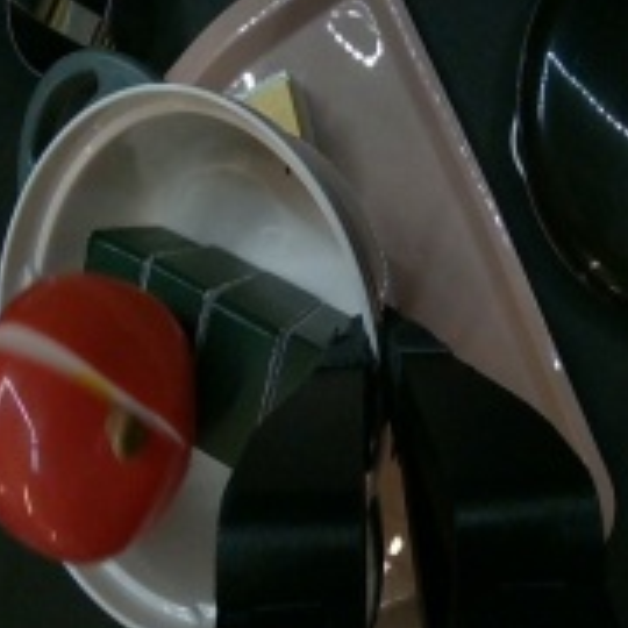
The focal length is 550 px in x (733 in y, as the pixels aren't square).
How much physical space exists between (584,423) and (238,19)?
19.5 centimetres

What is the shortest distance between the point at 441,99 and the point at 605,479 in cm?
12.9

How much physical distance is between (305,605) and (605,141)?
17.1 cm

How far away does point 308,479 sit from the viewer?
0.260 ft

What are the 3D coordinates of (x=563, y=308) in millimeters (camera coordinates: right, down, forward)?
(101, -1, 216)

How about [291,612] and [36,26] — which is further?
[36,26]

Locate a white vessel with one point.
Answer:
[151,214]

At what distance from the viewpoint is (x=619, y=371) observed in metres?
0.21

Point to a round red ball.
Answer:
(78, 406)

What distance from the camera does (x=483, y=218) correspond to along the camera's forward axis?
0.21 metres

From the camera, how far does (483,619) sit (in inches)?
2.78

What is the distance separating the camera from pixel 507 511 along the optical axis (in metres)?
0.07

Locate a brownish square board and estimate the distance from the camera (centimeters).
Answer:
(427, 144), 23.3 centimeters

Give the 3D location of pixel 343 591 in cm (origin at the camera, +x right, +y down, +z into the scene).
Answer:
(0.4, 2.7, 7.3)

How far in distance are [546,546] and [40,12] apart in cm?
24.6

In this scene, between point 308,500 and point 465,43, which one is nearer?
point 308,500

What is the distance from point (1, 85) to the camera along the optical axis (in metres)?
0.31

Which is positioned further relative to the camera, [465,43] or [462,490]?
[465,43]

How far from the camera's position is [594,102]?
0.611 ft

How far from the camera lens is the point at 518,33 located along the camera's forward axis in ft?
0.72
